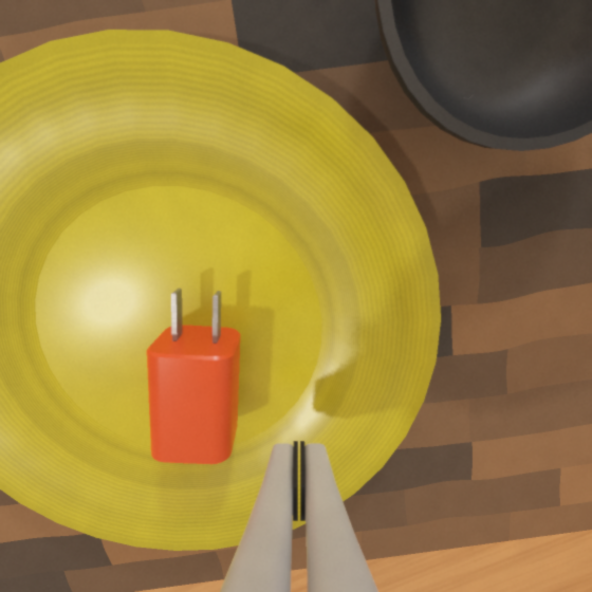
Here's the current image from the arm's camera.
Input: Please determine how far apart point x=380, y=205 and the plate located at x=201, y=214 are. Tell me briefly.
Output: The distance from point x=380, y=205 to the plate located at x=201, y=214 is 0.058 m.
Input: Please determine how far apart point x=548, y=111 and the charger located at x=193, y=389 are. Tell me briefly.
Output: The distance from point x=548, y=111 to the charger located at x=193, y=389 is 0.133 m.
Input: Please determine how far apart point x=170, y=273 and point x=189, y=535 are. Tell me briefly.
Output: The distance from point x=170, y=273 to point x=189, y=535 is 0.106 m.
Input: Please determine how far apart point x=439, y=191 and point x=180, y=213 are. Tell me briefly.
Output: The distance from point x=439, y=191 to point x=180, y=213 is 0.089 m.
